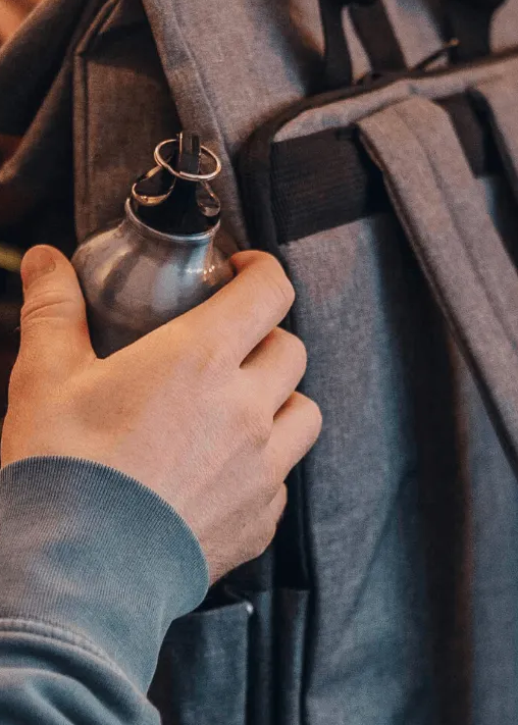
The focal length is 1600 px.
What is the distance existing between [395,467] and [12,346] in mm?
297

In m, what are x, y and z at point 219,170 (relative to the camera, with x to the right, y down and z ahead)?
(-0.02, -0.08, 0.71)

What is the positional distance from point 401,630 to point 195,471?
0.23 metres

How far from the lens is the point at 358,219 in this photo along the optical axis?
78 centimetres

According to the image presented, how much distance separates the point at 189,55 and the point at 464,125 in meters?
0.20

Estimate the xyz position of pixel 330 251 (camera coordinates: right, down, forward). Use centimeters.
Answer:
(3, -5, 75)

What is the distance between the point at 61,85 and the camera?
77cm

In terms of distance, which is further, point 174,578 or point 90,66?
point 90,66

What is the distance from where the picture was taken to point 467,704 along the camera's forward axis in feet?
2.72

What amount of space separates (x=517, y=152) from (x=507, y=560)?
0.23 metres

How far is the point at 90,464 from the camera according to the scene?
60cm

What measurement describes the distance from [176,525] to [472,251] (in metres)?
0.27

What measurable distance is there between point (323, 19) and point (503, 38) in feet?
0.88

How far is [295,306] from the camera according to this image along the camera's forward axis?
74 centimetres

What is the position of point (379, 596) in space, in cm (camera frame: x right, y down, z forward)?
(6, 12, 79)

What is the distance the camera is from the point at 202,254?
0.68m

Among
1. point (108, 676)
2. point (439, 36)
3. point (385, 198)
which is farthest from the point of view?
point (439, 36)

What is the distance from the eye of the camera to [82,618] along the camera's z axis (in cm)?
57

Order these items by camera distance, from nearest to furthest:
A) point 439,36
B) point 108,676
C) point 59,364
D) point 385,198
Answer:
point 108,676, point 59,364, point 385,198, point 439,36

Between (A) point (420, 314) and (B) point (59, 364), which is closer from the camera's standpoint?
(B) point (59, 364)

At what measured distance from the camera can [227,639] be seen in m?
0.74

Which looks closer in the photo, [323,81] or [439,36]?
[323,81]

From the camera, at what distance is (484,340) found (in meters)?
0.77
